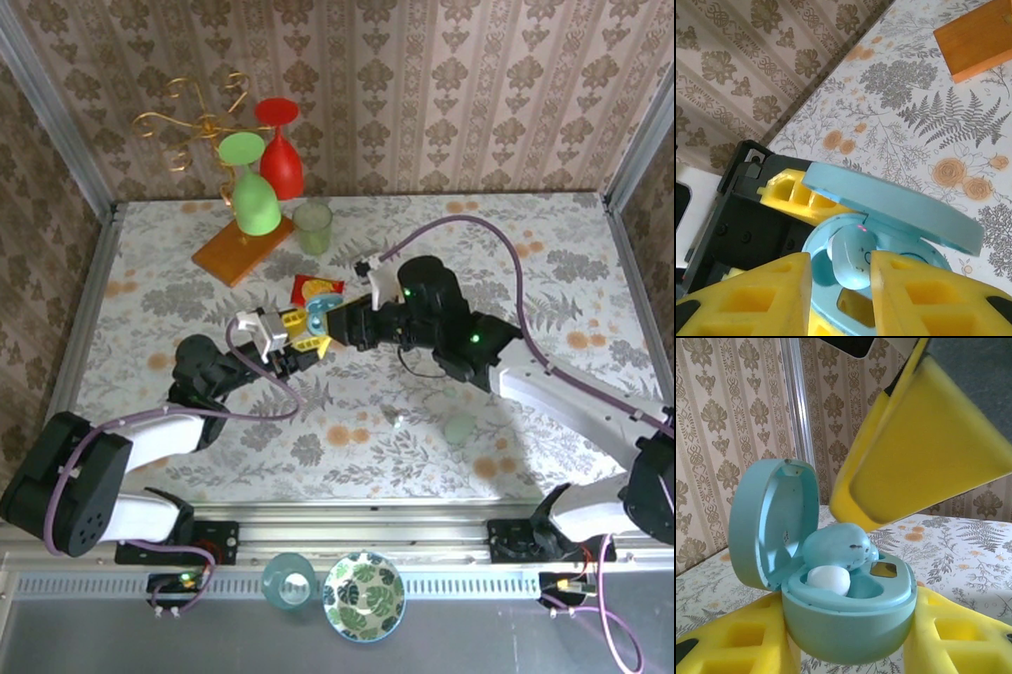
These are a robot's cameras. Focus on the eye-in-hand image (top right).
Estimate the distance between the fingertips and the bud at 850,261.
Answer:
The fingertips are 0.7 cm from the bud at 850,261.
